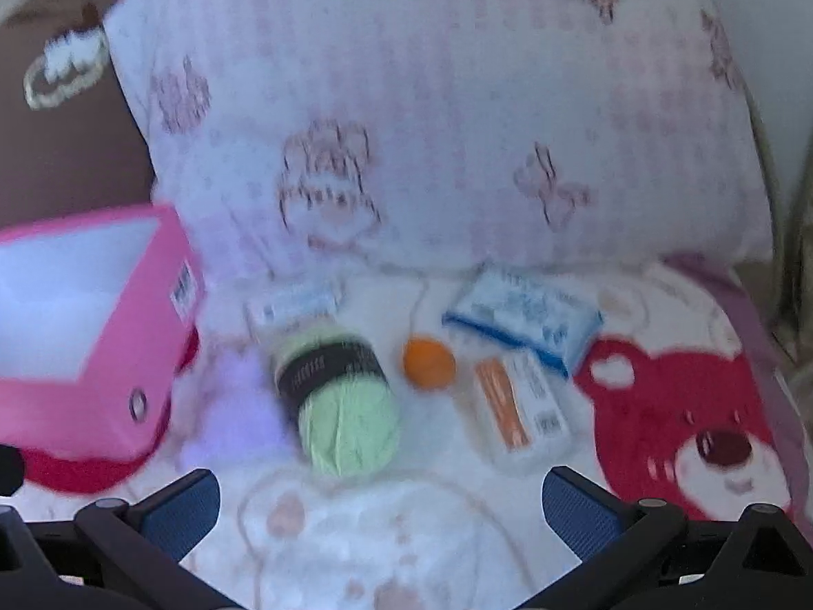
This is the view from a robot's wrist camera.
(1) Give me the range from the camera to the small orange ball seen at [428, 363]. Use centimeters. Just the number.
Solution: 39.4
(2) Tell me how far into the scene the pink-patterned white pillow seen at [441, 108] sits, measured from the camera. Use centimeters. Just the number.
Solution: 42.8
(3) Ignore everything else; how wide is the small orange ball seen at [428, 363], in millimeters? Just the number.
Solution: 43
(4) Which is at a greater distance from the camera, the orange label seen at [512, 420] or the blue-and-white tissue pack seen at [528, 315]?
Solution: blue-and-white tissue pack
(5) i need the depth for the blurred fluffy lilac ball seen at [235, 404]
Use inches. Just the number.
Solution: 16.3
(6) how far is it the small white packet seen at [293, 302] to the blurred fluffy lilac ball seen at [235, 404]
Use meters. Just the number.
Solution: 0.107
